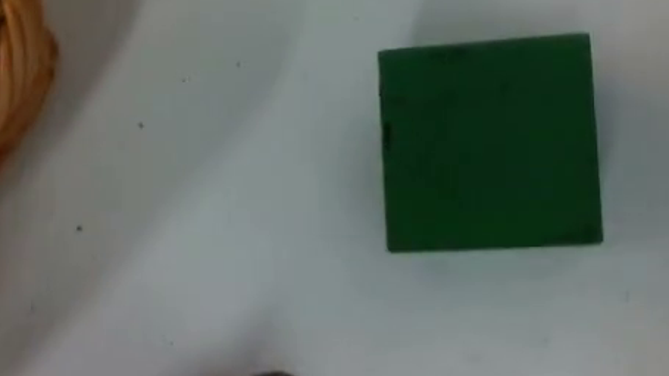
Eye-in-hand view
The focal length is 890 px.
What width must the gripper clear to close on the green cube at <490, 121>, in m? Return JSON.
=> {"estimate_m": 0.049}
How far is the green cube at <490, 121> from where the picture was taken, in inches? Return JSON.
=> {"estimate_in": 8.3}
